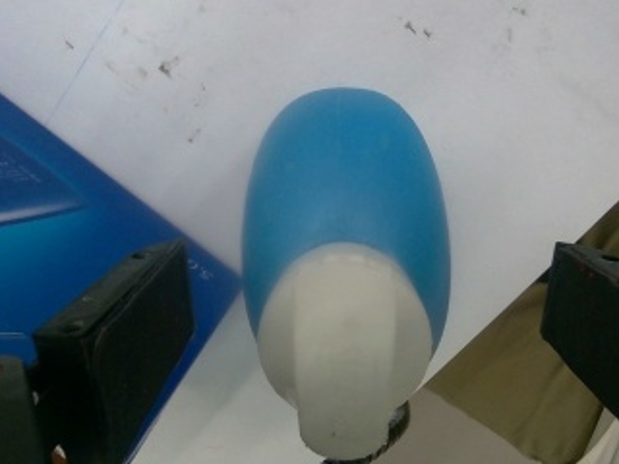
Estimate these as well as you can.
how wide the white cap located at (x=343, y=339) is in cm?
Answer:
3.0 cm
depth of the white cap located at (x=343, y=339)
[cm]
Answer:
6.6 cm
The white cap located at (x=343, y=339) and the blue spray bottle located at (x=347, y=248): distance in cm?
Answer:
1.9 cm
